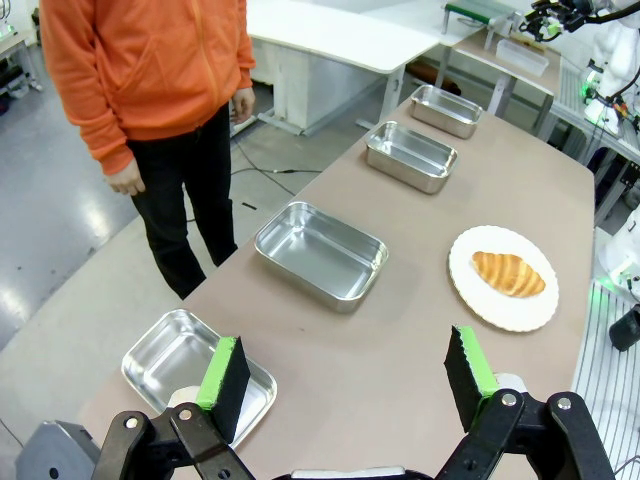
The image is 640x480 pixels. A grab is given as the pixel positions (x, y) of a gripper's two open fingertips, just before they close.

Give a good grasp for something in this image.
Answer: [[352, 283], [379, 299]]

